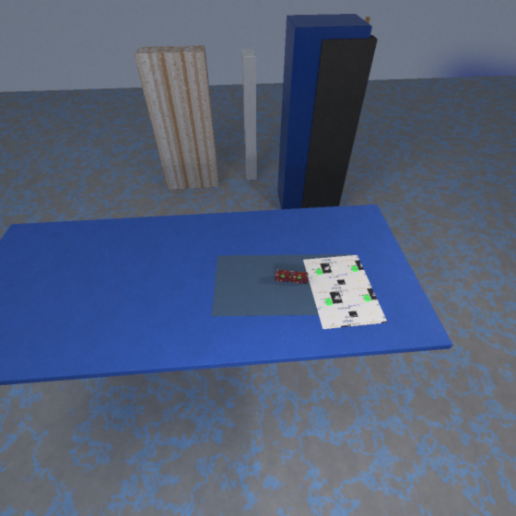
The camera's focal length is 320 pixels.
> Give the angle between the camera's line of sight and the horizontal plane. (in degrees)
47°
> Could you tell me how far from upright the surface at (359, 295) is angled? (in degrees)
90°
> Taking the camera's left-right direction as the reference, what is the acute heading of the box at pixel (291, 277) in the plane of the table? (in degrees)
7°
